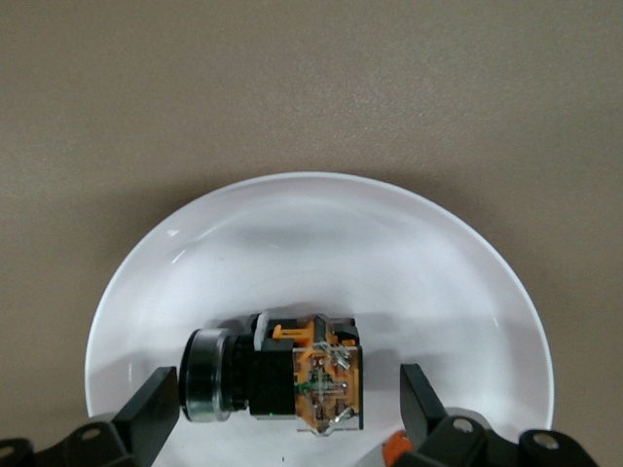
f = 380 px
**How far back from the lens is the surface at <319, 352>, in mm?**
137

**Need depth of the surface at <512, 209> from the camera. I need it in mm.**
151

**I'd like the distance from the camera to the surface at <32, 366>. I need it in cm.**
17.3

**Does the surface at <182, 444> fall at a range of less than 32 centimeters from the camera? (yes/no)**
Yes

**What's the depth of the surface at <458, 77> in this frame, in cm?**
14.2

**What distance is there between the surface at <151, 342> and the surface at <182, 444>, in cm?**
5.2

